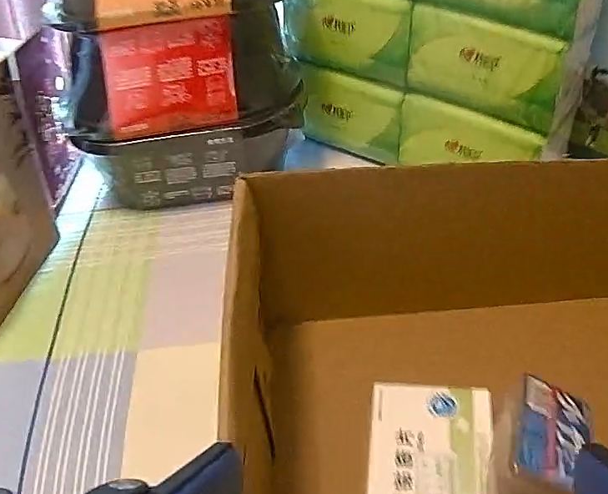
Prompt: Find a blurred packet. Give the pixel, then the depth in inches.
Response: (548, 430), 12.9in

Prompt: What's nearer the camera in this picture, pixel (249, 405) or the carton seen at (431, 451)? Reply in plain English.
Response: Comparing how far pixel (249, 405) and the carton seen at (431, 451) are from the camera, the nearer is pixel (249, 405).

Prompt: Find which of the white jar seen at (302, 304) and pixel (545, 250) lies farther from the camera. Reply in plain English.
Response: I can't tell, because I don't see any white jar.

Prompt: From where this photo was taken, how far away is pixel (336, 97)? Give it in inches. Reply in plain English.
Response: In camera coordinates, pixel (336, 97) has a depth of 22.5in.

